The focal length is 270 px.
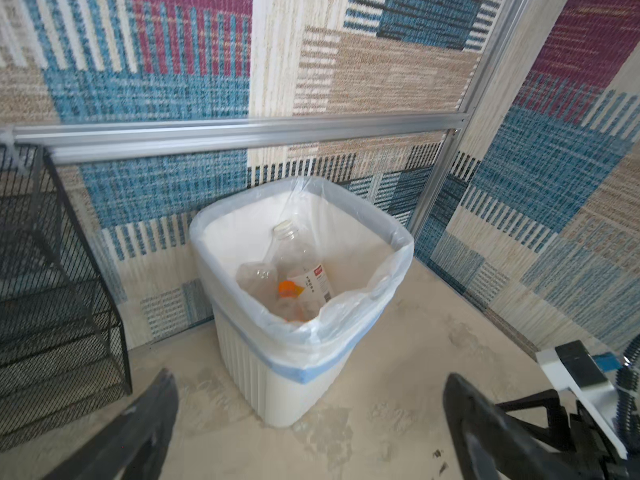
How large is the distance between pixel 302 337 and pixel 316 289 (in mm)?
237

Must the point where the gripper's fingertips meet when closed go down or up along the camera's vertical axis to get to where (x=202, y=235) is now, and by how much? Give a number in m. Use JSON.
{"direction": "up", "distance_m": 0.054}

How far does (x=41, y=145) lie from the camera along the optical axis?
245mm

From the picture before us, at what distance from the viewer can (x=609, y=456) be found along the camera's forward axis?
0.272 meters

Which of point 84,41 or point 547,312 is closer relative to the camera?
point 84,41

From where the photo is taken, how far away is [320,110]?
449 millimetres

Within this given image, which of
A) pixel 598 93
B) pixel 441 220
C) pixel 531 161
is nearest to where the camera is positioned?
pixel 598 93

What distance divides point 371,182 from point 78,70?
54.2 cm

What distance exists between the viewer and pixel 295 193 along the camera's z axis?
0.455m

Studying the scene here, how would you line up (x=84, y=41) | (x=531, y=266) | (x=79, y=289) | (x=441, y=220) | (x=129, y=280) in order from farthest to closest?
(x=441, y=220), (x=531, y=266), (x=129, y=280), (x=79, y=289), (x=84, y=41)

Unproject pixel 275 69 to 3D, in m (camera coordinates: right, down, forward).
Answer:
(-0.063, -0.223, 0.365)

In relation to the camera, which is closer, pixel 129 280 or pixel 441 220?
pixel 129 280

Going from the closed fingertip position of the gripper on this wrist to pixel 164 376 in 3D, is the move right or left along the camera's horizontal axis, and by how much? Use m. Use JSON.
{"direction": "left", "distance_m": 0.048}

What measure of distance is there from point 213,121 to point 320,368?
1.018 ft

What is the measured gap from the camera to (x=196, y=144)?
329mm

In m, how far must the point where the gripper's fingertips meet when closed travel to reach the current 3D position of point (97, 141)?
0.322

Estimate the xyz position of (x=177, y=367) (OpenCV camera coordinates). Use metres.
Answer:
(-0.261, 0.216, 0.485)

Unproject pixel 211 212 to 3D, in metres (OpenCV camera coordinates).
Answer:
(-0.146, -0.035, 0.353)

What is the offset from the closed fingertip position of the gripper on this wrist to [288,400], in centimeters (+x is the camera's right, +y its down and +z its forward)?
(-3.8, 14.8, 26.1)

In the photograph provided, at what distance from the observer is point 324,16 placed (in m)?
0.359

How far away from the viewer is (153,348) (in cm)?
50.0

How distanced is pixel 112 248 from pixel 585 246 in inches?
34.06

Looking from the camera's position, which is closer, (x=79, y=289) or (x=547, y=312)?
(x=79, y=289)

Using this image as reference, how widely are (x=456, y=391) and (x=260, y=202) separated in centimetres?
36.9

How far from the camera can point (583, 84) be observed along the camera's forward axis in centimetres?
50.6

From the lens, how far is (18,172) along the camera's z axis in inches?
9.80

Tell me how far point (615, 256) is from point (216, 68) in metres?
0.760
